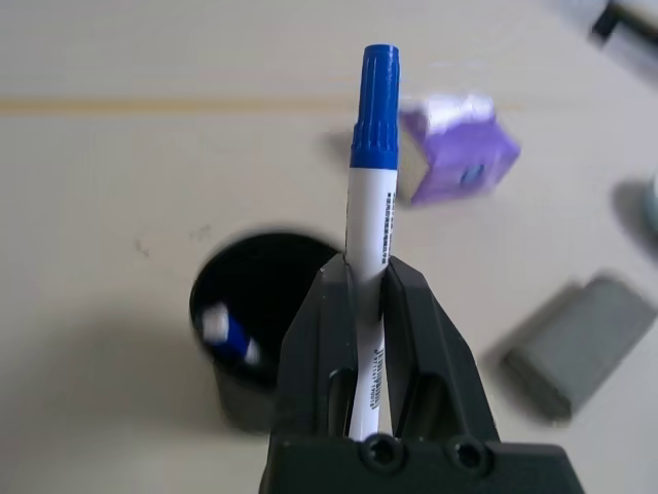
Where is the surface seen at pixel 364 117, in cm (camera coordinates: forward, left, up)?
(10.8, -1.0, 3.5)

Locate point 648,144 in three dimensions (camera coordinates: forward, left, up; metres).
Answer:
(0.593, -0.473, 0.157)

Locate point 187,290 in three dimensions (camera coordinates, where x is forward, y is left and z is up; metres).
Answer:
(0.303, 0.106, -0.030)

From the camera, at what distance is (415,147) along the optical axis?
1.212 feet

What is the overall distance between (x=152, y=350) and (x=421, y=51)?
0.576m

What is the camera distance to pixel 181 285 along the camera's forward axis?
1.000 feet

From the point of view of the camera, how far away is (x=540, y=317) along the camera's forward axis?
352 mm

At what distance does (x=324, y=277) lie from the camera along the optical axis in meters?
0.110

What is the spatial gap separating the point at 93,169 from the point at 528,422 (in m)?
0.410

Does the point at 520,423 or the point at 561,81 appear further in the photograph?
the point at 561,81

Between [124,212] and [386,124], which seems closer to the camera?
[386,124]

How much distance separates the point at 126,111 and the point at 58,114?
61 mm

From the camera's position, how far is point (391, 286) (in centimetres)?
11.1

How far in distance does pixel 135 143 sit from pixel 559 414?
421mm

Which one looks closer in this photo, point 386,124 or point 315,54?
point 386,124

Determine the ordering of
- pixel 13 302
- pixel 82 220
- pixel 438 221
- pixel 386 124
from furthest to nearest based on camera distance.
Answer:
pixel 438 221, pixel 82 220, pixel 13 302, pixel 386 124

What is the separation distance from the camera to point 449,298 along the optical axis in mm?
346

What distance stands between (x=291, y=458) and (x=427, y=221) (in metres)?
0.360

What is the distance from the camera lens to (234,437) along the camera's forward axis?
248 millimetres

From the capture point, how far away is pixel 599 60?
0.768 m

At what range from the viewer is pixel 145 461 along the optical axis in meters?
0.232

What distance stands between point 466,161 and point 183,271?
26.5 centimetres

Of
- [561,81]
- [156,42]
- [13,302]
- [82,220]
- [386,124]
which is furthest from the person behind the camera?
[561,81]
